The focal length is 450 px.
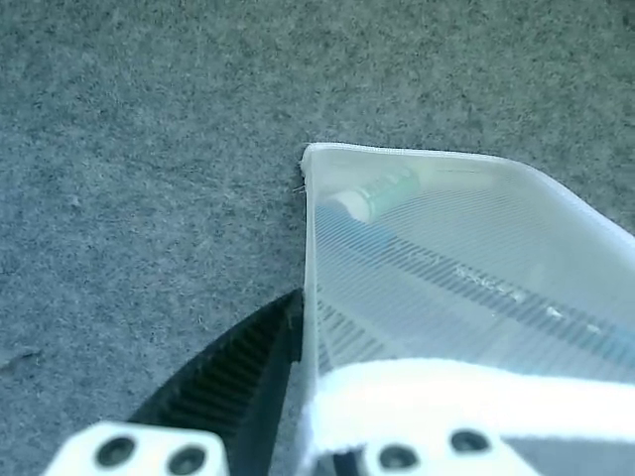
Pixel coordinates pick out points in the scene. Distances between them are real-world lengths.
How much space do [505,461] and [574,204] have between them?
0.727 feet

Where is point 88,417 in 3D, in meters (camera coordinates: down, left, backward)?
(0.107, 0.134, -0.265)

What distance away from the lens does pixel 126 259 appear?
25.8 centimetres

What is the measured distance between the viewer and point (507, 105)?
0.250m

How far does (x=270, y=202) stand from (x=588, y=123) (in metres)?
0.183

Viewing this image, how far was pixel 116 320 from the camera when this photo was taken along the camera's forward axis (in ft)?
0.855

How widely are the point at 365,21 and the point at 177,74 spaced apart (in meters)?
0.109

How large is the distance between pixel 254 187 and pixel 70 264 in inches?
4.50

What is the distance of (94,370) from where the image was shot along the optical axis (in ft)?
0.863

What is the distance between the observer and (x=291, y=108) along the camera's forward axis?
251mm

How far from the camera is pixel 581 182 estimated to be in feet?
0.827

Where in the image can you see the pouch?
(446,269)

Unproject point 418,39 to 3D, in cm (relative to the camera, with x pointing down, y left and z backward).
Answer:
(-10.9, -5.6, -24.8)

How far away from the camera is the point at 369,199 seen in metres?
0.239

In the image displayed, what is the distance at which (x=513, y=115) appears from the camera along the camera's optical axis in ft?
0.821
